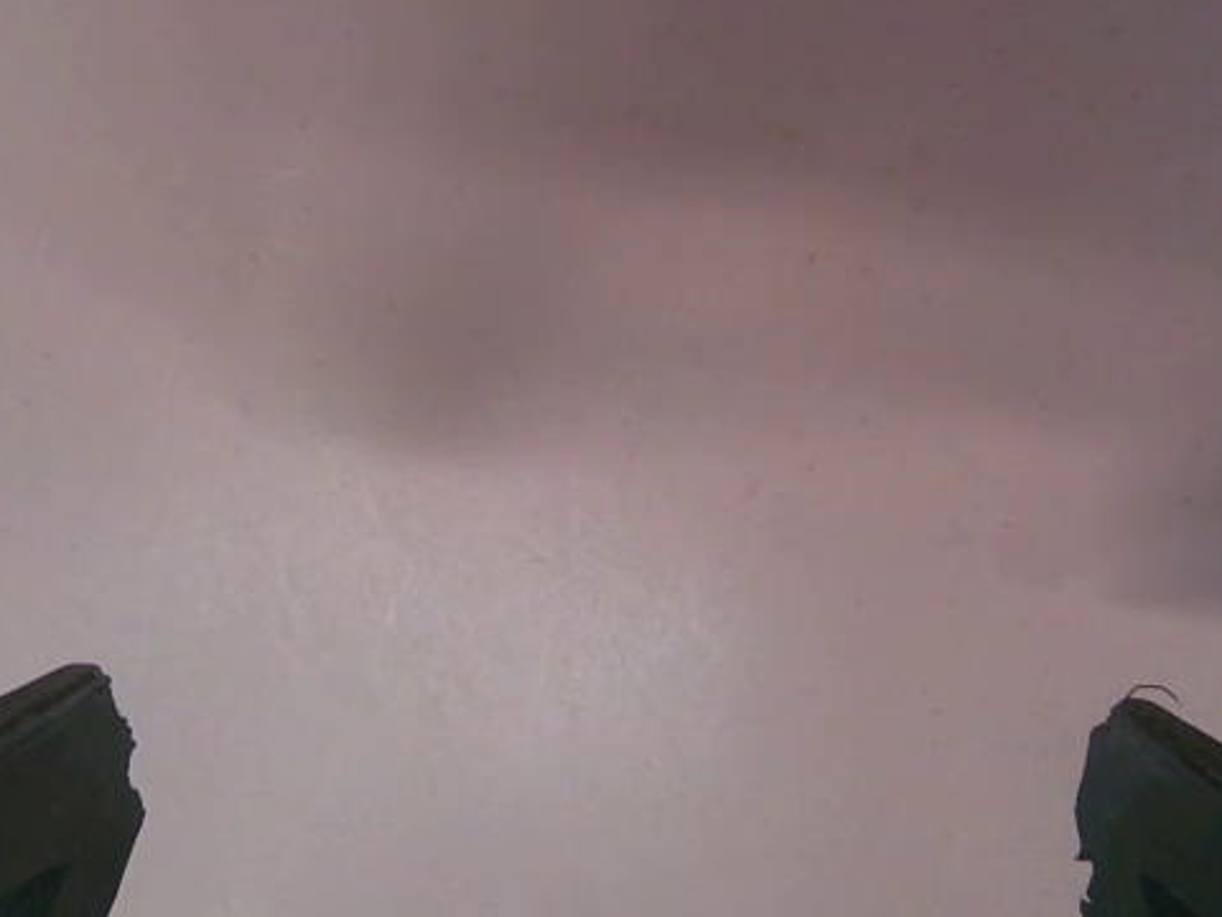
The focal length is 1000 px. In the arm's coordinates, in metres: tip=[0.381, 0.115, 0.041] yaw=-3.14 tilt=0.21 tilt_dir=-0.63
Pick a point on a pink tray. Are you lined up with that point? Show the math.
Pink tray: pixel (602, 416)
Going straight down, the gripper lands at: (654, 597)
Error right in the picture: about -0.007 m
Error up in the picture: about 0.023 m
Picture right, in the arm's axes = (cos(yaw), sin(yaw)) = (cos(-3.14), sin(-3.14)) = (-1.000, -0.002)
Picture up, in the arm's axes = (-sin(yaw), cos(yaw)) = (0.002, -1.000)
Move = error right * picture right + error up * picture up = -0.007 * (-1.000, -0.002) + 0.023 * (0.002, -1.000) = (0.007, -0.023) m
Goal = tip + move = (0.381, 0.115) + (0.007, -0.023) = (0.388, 0.092) m
Length of the move = sqrt(0.007^2 + (-0.023)^2) = 0.024 m
Lined up (within 0.02 m)? 0.024 >= 0.02, so no
